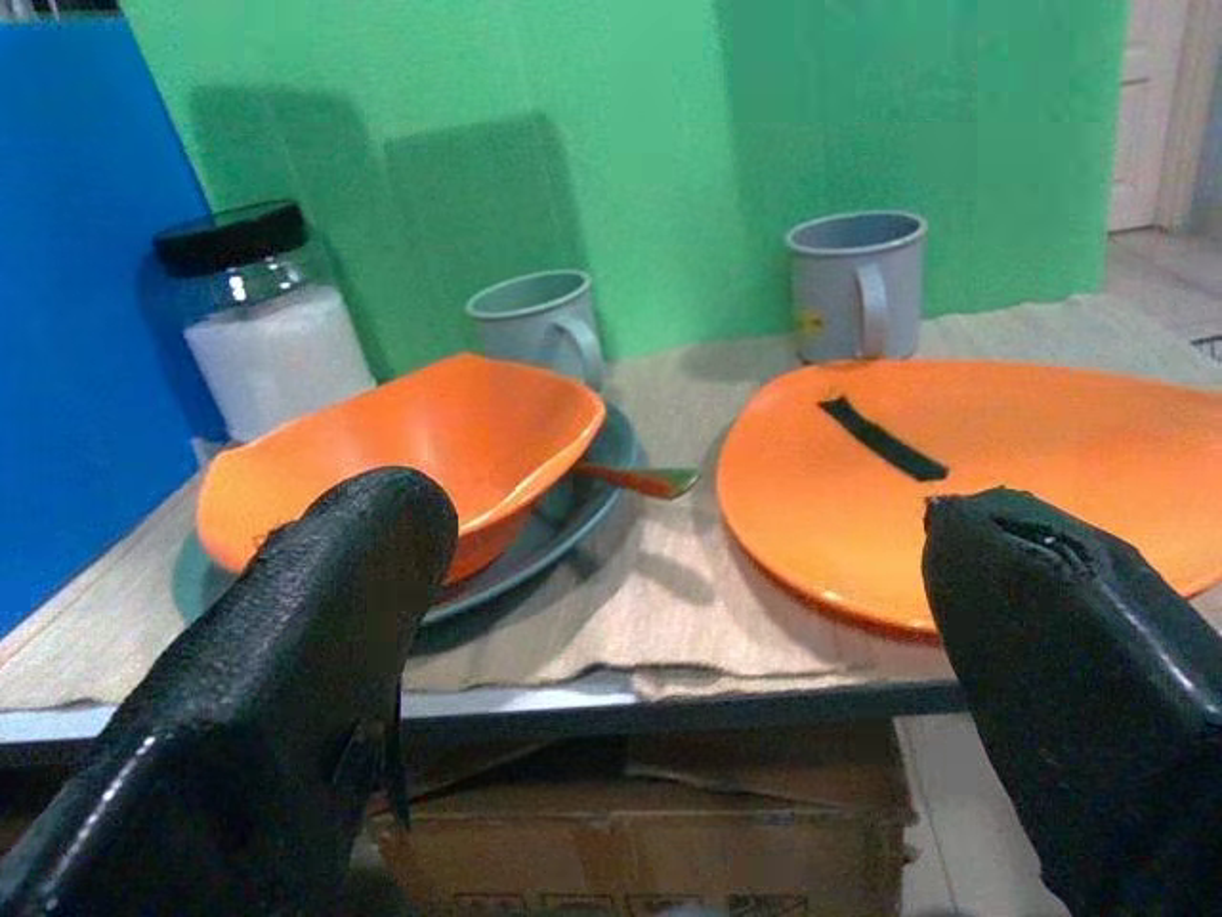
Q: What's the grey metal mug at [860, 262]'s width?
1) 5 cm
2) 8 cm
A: 2) 8 cm
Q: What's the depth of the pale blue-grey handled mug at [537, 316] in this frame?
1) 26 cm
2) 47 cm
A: 2) 47 cm
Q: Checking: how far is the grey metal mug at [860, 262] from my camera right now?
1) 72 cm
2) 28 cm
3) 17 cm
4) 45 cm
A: 4) 45 cm
